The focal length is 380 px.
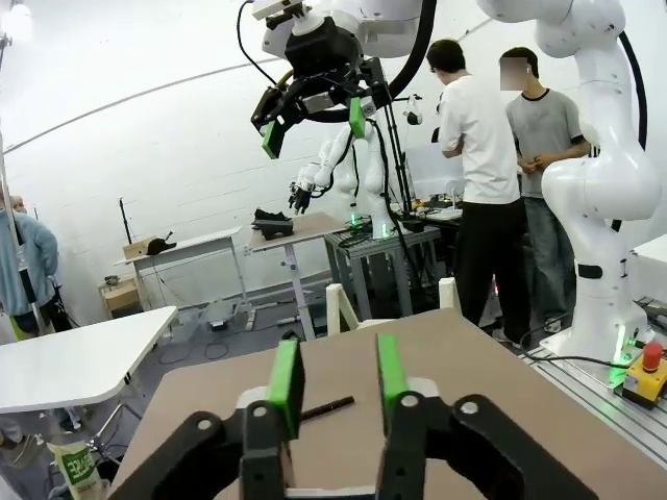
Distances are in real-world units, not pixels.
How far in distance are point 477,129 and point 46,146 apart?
460.2 centimetres

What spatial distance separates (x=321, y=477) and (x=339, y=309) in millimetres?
922

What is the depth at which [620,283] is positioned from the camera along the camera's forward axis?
1.783 feet

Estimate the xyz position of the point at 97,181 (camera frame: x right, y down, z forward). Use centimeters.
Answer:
(-275.0, -90.2, 366.2)

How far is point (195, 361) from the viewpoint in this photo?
2.782 meters

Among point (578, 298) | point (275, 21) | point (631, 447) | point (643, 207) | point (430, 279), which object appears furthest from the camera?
point (430, 279)

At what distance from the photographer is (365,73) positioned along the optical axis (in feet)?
1.205

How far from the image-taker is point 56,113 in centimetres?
337.2

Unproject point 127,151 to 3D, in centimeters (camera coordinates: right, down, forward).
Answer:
(-235.6, -122.5, 367.6)

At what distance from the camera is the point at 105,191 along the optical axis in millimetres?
3702

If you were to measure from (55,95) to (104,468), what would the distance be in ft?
13.794

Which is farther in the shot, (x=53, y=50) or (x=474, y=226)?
(x=53, y=50)

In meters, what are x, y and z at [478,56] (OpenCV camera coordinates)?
(1.505, -2.162, 3.408)

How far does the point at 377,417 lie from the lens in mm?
462

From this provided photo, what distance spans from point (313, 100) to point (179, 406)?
51.0cm

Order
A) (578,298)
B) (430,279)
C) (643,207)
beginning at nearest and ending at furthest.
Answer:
(643,207) → (578,298) → (430,279)

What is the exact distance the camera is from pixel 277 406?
0.373 ft

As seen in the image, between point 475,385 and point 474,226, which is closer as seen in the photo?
point 475,385

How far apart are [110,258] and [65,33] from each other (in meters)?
2.959

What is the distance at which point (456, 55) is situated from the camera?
155.5 centimetres

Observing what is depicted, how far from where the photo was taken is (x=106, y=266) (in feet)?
12.643

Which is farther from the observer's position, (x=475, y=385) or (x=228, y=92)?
(x=228, y=92)

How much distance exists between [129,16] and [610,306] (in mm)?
5017
